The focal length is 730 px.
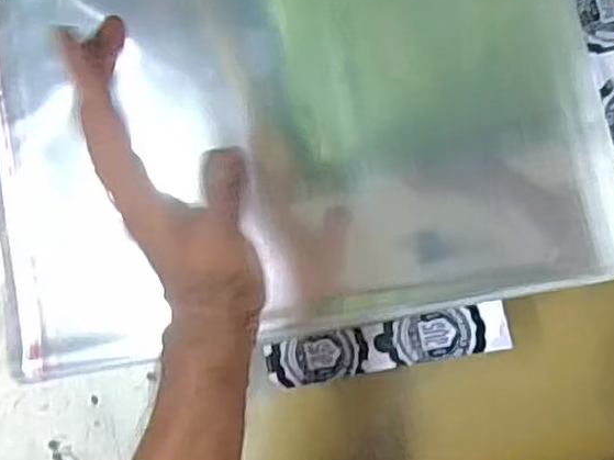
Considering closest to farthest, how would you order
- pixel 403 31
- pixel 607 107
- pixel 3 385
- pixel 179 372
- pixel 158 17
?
pixel 179 372 < pixel 607 107 < pixel 3 385 < pixel 158 17 < pixel 403 31

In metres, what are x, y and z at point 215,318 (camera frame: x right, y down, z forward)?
(-0.043, 0.041, 0.341)

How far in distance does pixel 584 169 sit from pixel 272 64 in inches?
12.81

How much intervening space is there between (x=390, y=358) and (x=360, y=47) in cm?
33.4

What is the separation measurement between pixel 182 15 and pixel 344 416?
0.37 m

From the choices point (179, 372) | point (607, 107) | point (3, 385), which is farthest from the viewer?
point (3, 385)

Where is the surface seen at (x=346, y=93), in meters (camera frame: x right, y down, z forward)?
(0.039, -0.134, 0.709)

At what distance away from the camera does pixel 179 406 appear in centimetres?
34.4

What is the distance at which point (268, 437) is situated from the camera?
54.1 centimetres

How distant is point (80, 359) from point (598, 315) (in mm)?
362

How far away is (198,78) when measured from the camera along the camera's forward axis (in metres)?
0.67

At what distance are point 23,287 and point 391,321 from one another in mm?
267

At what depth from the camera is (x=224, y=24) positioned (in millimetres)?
656

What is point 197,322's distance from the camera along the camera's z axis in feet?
1.12

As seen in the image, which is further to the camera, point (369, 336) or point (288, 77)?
point (288, 77)

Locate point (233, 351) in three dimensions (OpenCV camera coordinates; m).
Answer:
(-0.035, 0.058, 0.349)

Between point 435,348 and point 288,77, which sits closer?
point 435,348

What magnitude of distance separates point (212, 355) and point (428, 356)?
0.601ft

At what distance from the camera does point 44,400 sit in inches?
20.50

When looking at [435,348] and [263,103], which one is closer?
[435,348]

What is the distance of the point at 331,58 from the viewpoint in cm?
69.3

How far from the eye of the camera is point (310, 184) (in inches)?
28.58

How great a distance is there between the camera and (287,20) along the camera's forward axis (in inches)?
26.34
